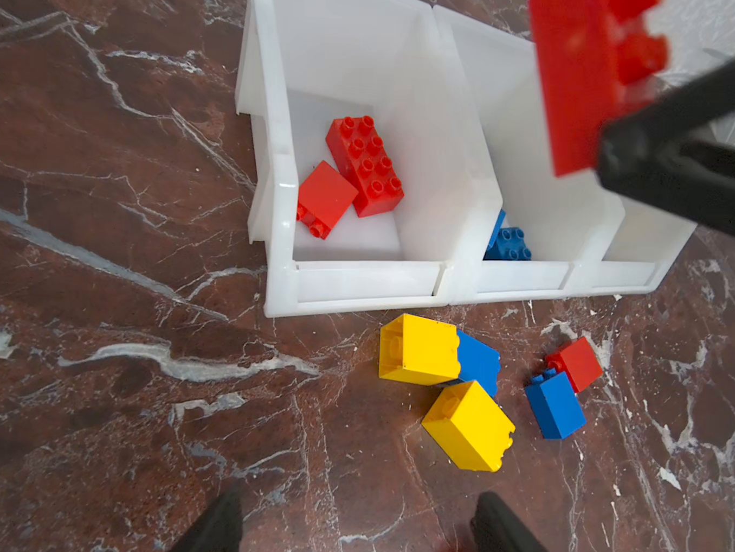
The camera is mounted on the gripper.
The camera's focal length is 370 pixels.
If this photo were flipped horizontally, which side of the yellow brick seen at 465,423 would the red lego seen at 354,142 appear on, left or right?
Right
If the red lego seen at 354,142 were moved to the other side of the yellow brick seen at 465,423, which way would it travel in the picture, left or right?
Right
